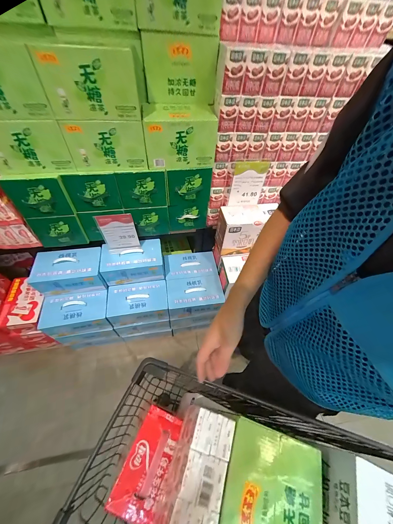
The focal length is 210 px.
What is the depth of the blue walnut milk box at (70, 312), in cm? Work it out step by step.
Endpoints: (38, 320), (106, 311)
Real size ≈ 33.4 cm
Size in the image = √((106 − 38)² + (320 − 311)²) = 69 px
Depth = focal length × real size / size in the image = 210 × 33.4 / 69 = 101.7 cm
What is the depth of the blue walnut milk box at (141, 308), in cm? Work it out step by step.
Endpoints: (106, 309), (167, 302)
Real size ≈ 31.8 cm
Size in the image = √((167 − 106)² + (309 − 302)²) = 61 px
Depth = focal length × real size / size in the image = 210 × 31.8 / 61 = 109.5 cm
